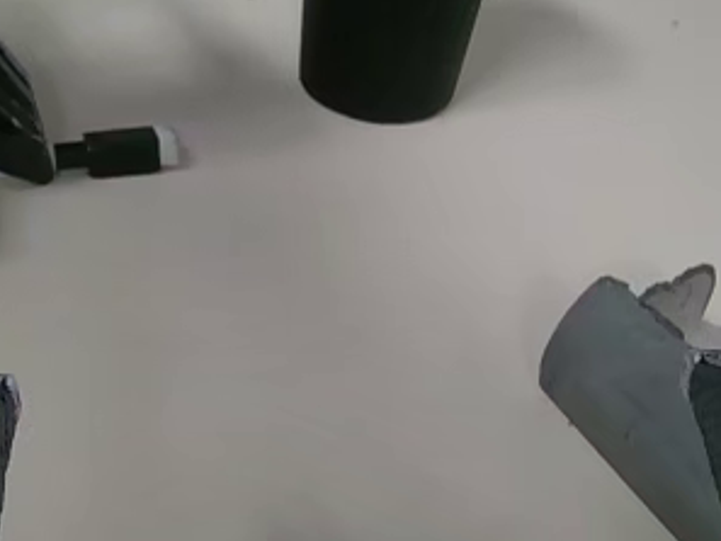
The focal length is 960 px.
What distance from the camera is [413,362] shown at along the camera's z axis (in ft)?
0.813

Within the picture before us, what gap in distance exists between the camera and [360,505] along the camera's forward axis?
209 mm

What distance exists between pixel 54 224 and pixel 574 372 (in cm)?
14.9

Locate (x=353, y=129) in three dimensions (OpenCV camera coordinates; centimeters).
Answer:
(-0.3, -4.8, 33.7)

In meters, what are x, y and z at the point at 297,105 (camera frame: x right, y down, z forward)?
(-0.023, -0.058, 0.345)

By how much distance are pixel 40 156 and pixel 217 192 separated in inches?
2.15

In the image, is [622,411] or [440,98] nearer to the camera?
[622,411]

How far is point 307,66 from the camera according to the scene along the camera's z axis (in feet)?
1.122

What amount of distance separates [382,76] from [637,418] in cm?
15.2

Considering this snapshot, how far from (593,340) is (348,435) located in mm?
62

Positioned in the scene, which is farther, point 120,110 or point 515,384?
point 120,110

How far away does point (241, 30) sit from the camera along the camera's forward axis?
15.07 inches

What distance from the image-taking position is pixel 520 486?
221 millimetres

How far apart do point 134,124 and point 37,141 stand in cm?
5.3

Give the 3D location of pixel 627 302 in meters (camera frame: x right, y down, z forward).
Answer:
(0.062, 0.008, 0.231)

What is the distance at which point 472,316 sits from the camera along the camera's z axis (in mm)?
265

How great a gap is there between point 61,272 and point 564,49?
0.784ft

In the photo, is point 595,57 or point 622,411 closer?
point 622,411

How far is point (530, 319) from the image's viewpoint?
0.268 metres

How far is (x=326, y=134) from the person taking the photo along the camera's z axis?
332 millimetres

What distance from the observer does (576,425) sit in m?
0.237
